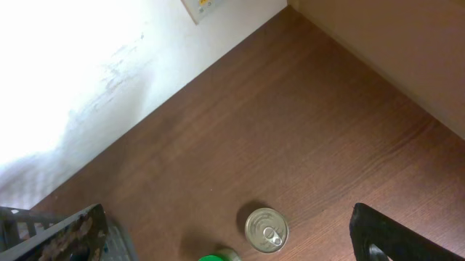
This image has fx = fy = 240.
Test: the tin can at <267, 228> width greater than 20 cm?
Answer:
No.
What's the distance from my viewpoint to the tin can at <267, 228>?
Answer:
About 41.2 cm.
